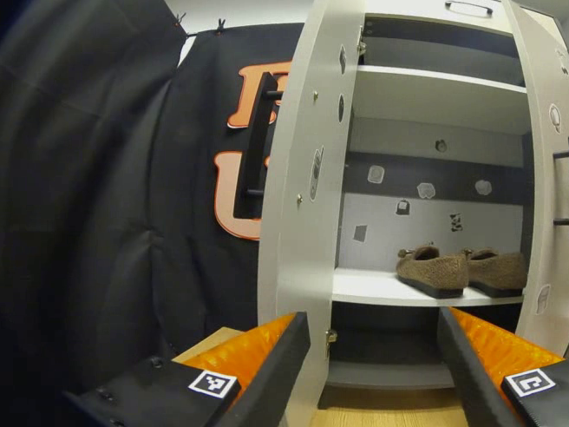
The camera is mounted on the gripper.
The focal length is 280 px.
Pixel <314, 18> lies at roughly 0.192 metres from the camera.
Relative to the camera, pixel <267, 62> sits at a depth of 0.961 metres.
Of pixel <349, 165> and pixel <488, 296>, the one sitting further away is pixel <349, 165>.
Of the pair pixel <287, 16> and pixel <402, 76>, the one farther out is pixel <287, 16>.
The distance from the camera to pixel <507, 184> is 0.583 metres.
